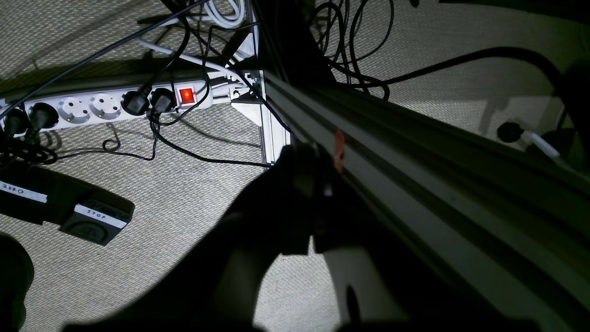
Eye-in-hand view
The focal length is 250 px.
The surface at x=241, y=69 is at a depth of 47.5 cm.
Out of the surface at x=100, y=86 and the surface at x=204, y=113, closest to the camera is the surface at x=100, y=86.
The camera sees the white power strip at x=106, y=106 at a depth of 45.5 cm.
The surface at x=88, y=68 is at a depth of 45.1 cm.
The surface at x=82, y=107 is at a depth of 44.6 cm.
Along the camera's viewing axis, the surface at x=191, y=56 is 47.2 cm out.
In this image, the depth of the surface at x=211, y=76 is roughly 47.9 cm.
